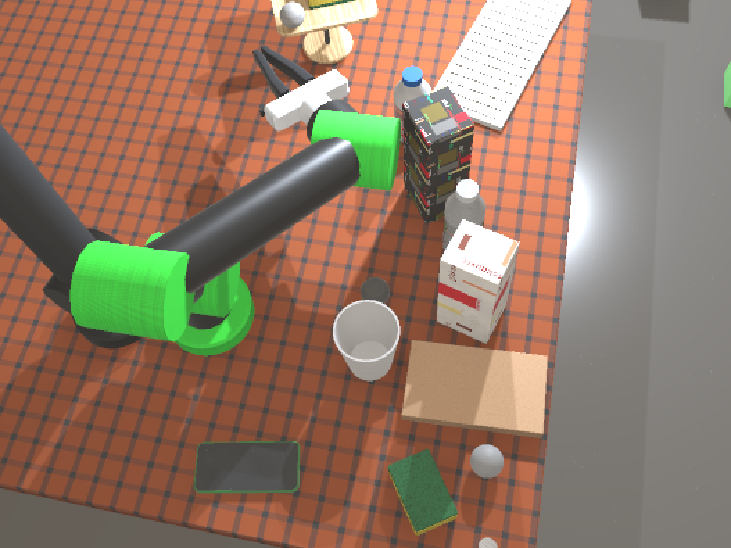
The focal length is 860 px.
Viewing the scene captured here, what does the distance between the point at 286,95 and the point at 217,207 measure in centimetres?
28.6

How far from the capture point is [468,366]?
1.186 metres

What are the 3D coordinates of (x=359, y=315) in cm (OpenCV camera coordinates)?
(-0.8, 5.7, 116.9)

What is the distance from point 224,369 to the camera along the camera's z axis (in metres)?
1.223

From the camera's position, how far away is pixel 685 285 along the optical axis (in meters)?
1.957

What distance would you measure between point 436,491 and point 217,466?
29.4 centimetres

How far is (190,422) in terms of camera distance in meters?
1.190

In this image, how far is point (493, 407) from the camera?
1158mm

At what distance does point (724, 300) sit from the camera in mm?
1936

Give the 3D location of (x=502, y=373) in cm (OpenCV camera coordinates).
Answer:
(18.6, 13.6, 117.9)

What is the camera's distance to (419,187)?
4.136ft

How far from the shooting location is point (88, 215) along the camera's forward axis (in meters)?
1.353

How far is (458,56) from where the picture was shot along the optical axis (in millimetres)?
1442

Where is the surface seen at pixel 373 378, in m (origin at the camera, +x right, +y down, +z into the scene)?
(0.011, 0.144, 1.192)

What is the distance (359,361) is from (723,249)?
122.2 centimetres
